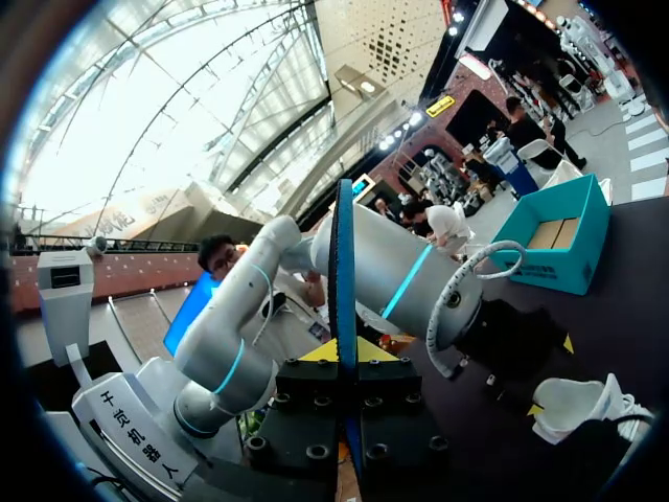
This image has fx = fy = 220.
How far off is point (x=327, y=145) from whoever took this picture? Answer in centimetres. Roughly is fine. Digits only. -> 642
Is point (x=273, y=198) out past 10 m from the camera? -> No.
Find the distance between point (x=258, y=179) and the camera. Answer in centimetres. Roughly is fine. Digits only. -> 595
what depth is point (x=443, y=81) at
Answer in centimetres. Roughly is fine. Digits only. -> 454
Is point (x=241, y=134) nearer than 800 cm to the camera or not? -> Yes.
